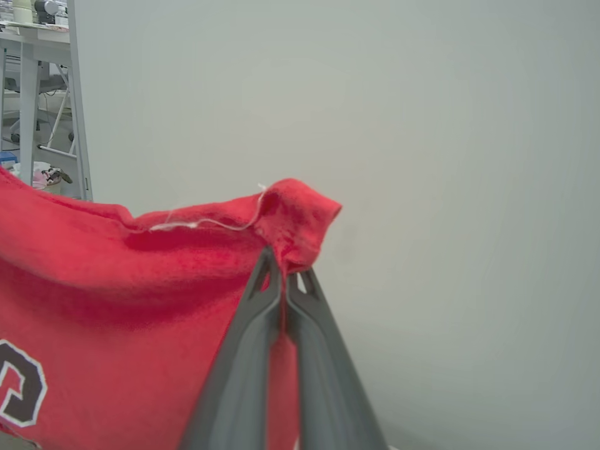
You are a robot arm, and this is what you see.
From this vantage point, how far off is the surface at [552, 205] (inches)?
approximately 15.8 in
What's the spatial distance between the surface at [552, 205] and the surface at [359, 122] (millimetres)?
approximately 263 mm
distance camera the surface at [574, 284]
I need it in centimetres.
approximately 42.2 cm
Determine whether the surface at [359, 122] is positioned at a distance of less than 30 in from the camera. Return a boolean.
true
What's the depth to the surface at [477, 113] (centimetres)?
approximately 39.5 cm
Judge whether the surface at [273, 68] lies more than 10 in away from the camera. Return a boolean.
true
